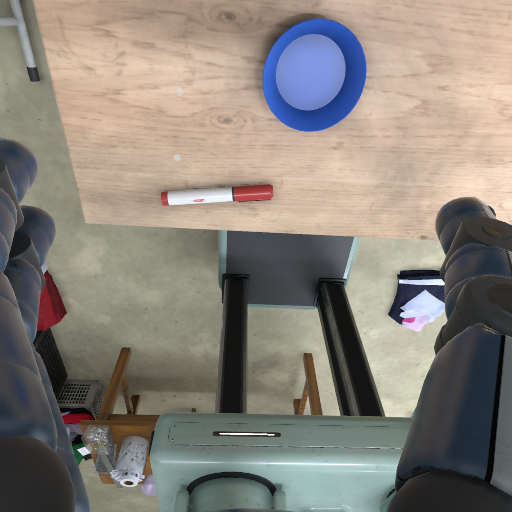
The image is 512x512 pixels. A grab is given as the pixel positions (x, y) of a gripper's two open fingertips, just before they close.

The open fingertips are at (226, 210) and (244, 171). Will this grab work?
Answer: Yes

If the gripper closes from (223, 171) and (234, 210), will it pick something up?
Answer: Yes

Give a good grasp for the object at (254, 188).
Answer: [[216, 178], [219, 206]]

